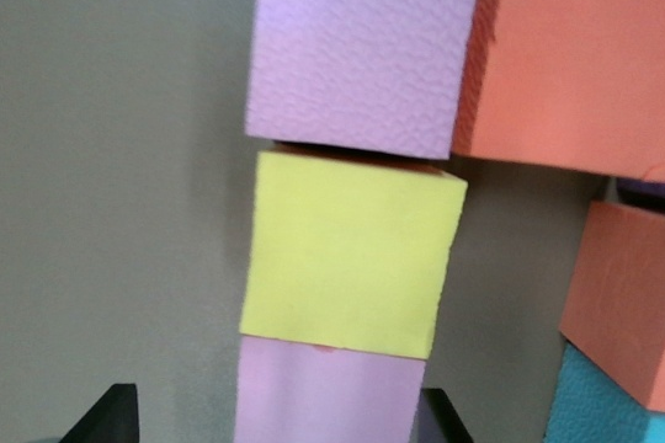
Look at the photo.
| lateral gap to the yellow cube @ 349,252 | Right: 23 mm |
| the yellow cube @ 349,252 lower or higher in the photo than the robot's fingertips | Higher |
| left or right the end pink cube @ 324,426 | Right |
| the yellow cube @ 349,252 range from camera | 148 mm |
